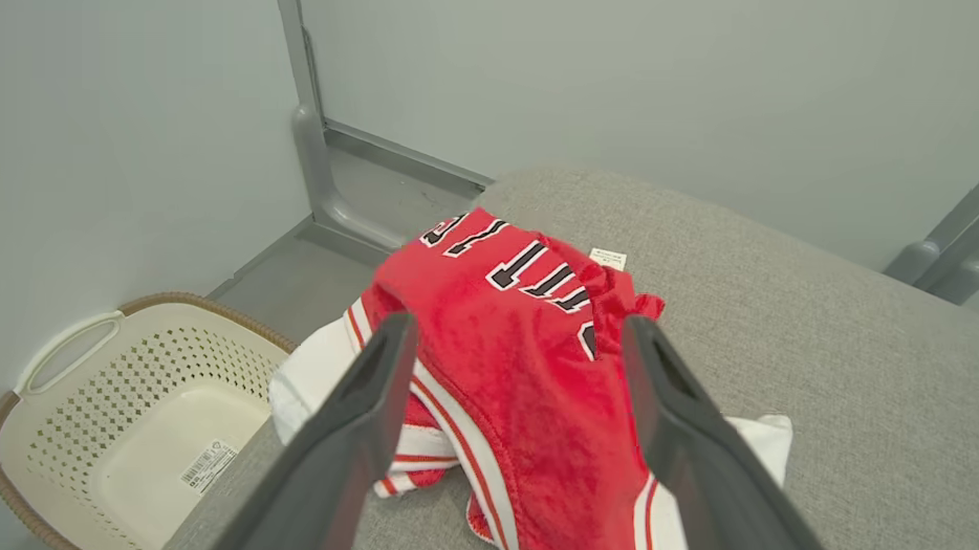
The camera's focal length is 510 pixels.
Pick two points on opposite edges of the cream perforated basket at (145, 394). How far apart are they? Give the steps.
Real size ≈ 27.7 cm
Endpoints: (35, 532), (217, 305)
Apparent size = √((217 − 35)² + (532 − 305)²) = 291 px
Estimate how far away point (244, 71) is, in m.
0.557
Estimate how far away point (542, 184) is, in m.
0.445
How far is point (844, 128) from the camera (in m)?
0.611
